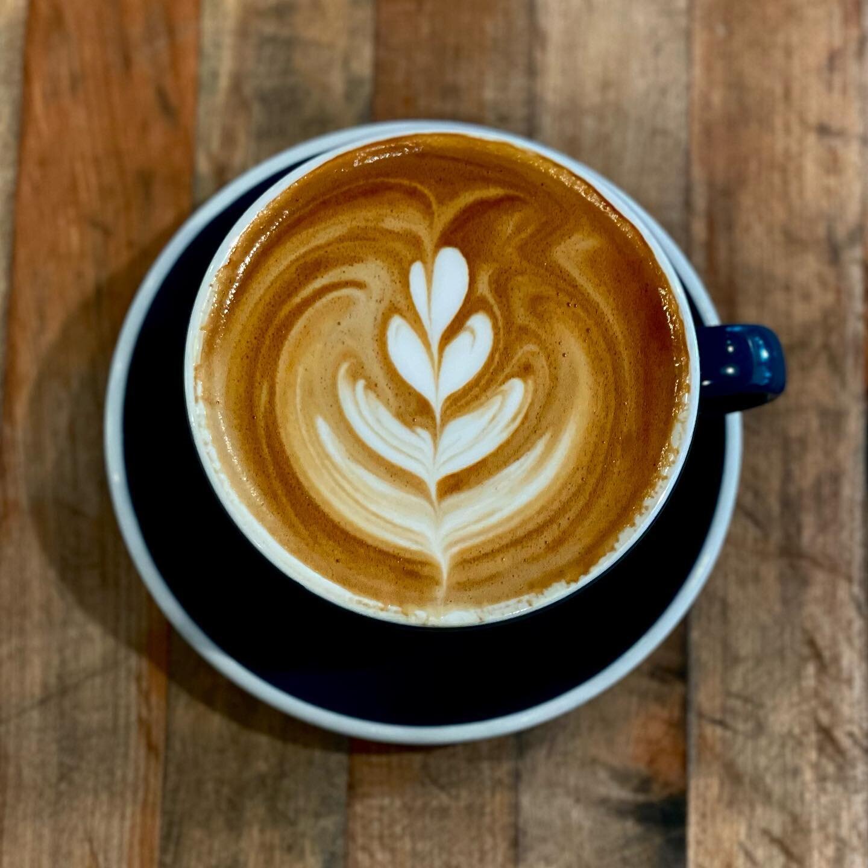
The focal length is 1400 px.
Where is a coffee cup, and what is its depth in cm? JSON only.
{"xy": [440, 382], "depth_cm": 29.9}
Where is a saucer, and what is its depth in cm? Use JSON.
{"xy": [348, 642], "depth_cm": 31.9}
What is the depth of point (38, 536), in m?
0.34
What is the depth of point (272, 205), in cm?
29.9
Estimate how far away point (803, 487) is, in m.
0.35
